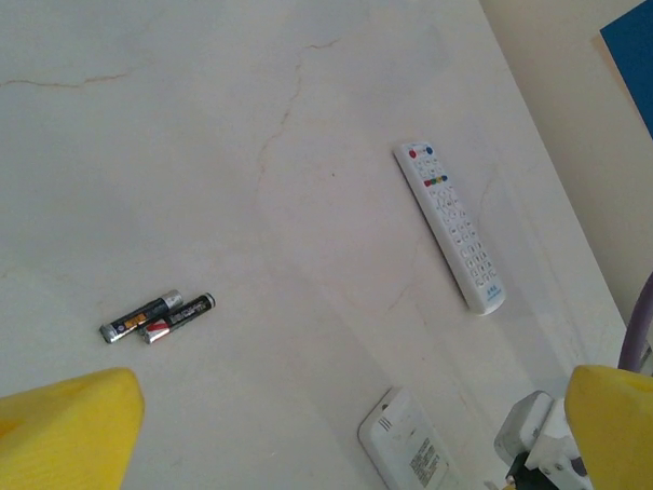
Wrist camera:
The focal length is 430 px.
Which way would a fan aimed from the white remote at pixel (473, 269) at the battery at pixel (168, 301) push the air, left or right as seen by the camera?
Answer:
left
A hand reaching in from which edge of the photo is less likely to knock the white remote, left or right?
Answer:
left
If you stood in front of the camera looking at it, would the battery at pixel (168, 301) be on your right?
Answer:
yes
